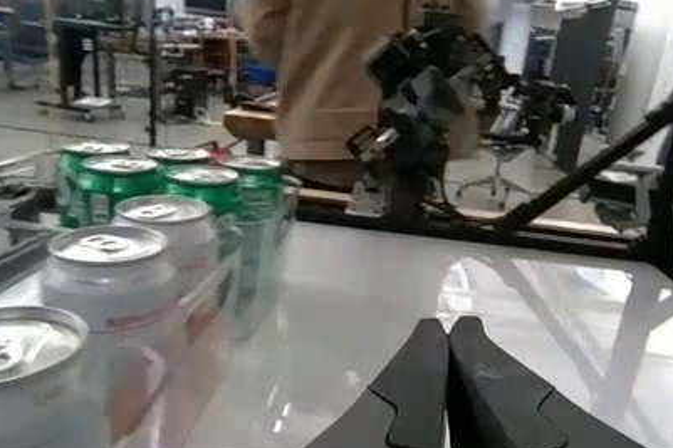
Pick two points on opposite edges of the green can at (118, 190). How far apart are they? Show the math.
Physical size ≈ 5.9 cm
Opposite edges: (81, 190), (156, 190)
Size in pixels = 156 - 81 = 75 px
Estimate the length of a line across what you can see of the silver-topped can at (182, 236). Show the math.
Physical size ≈ 6.9 cm
Opposite edges: (144, 196), (213, 270)
Size in pixels = sqrt((213 - 144)^2 + (270 - 196)^2) = 101 px
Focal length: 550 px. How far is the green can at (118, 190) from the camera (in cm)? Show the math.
Distance = focal length * physical size / size in pixels = 550 * 5.9 / 75 = 43.3 cm
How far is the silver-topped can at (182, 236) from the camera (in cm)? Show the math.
Distance = focal length * physical size / size in pixels = 550 * 6.9 / 101 = 37.6 cm
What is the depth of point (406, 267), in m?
0.651
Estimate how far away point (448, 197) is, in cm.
80.4
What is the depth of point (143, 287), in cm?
27.8
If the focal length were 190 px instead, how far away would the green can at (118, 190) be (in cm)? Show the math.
Distance = focal length * physical size / size in pixels = 190 * 5.9 / 75 = 14.9 cm
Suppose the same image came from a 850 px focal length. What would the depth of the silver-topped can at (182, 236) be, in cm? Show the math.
Distance = focal length * physical size / size in pixels = 850 * 6.9 / 101 = 58.1 cm
